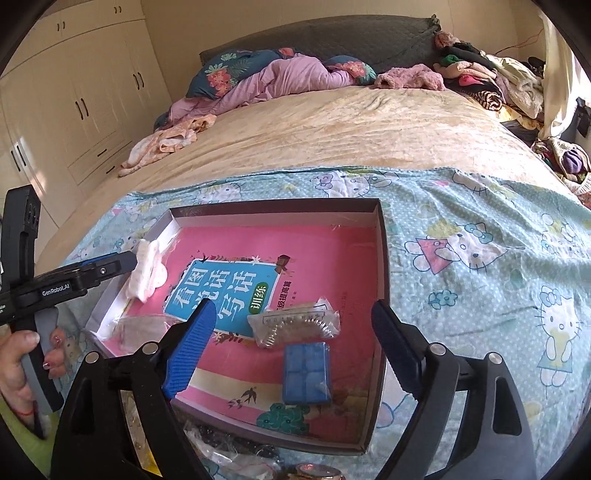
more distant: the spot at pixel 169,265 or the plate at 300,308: not found
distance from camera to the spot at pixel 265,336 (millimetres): 165
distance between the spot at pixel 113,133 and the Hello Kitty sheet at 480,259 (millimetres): 2649
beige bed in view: true
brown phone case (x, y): no brown phone case visible
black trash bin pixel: not in frame
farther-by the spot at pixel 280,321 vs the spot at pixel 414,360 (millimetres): 97
